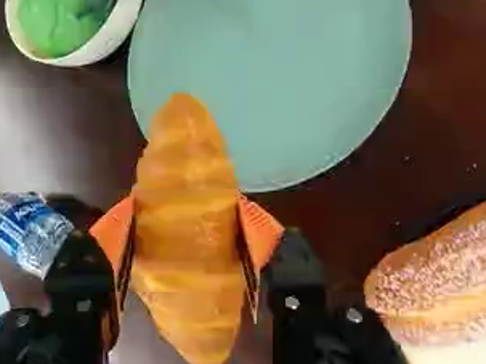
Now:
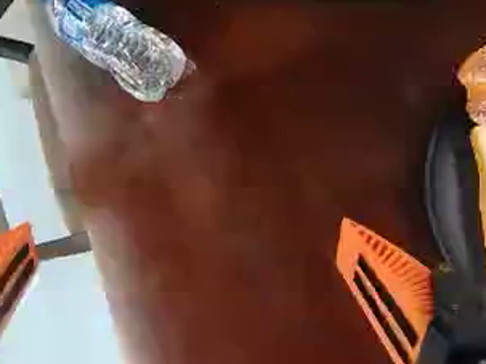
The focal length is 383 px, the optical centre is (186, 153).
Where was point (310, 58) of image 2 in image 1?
hidden
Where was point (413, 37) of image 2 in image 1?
[323, 229]
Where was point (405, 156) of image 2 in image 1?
hidden
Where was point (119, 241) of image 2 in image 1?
out of view
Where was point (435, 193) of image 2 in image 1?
out of view
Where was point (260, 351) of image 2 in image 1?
out of view
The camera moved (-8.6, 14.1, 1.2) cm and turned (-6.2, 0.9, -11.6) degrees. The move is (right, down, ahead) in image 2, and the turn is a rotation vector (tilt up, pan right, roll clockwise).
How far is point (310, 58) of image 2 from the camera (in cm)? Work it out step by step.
In image 1: hidden, so can't triangulate
Depth by eye ≈ 33.6 cm
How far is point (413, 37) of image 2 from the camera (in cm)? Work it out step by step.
In image 1: (323, 229)
Lens distortion: small
With the camera's turn undone = (323, 229) rotated by (6.2, -0.9, 11.6) degrees = (300, 211)
Shift in y = 211 − 37 = 174 px
Pixels from centre = 211 − 153 = 58 px
Depth = (focal length × move down − pixels from centre × move ahead) ÷ shift = (383 × 14.1 − 58 × 1.2) ÷ 174 = (5400.3 − 69.6) ÷ 174 = 5330.7 ÷ 174 = 30.6 cm
